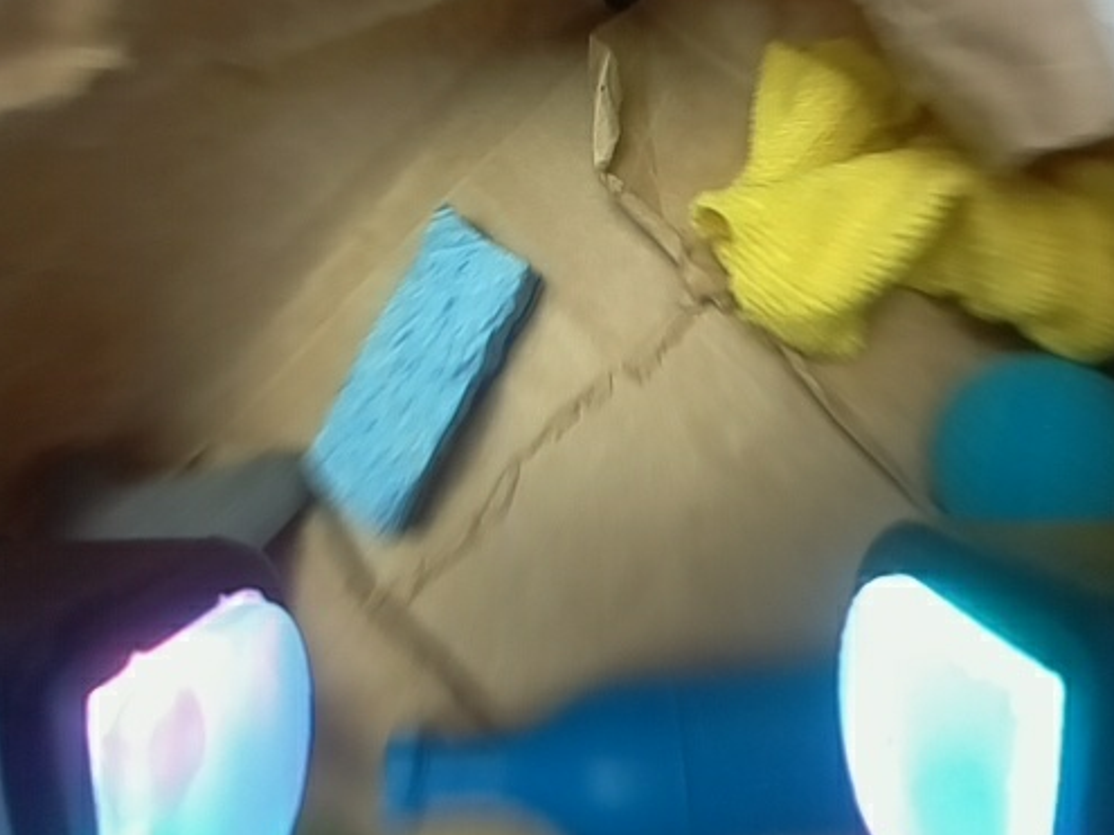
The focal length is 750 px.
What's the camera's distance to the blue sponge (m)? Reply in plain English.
It's about 0.163 m away.
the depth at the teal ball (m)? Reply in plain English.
Close to 0.133 m.
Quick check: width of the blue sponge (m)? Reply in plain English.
Maybe 0.029 m.
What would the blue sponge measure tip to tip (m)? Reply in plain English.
It comes to about 0.066 m.
